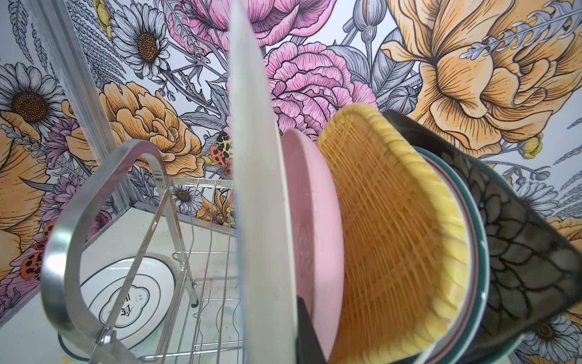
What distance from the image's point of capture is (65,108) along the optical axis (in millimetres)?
453

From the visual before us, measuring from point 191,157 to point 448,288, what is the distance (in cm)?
56.7

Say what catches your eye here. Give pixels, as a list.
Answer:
- pale plate (261, 189)
- pink plate (311, 220)

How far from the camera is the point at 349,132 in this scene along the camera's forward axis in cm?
19.5

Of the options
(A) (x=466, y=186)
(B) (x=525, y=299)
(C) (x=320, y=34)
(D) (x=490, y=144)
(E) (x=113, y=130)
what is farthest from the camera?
(E) (x=113, y=130)

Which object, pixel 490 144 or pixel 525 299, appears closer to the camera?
pixel 525 299

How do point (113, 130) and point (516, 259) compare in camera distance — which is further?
point (113, 130)

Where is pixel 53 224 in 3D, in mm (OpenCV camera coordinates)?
(-554, 70, 486)

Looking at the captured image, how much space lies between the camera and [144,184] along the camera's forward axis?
0.639m

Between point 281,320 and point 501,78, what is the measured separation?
48.7 cm

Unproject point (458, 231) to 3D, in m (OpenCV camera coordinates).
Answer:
(0.079, 0.017, 0.093)

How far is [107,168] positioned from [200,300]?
40.1 centimetres

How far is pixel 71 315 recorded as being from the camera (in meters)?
0.122

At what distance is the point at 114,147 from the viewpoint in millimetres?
558

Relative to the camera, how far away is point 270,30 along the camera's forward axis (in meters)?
0.352

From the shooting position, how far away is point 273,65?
0.381 meters

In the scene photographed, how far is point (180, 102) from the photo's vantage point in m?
0.457

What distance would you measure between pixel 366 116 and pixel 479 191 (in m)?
0.091
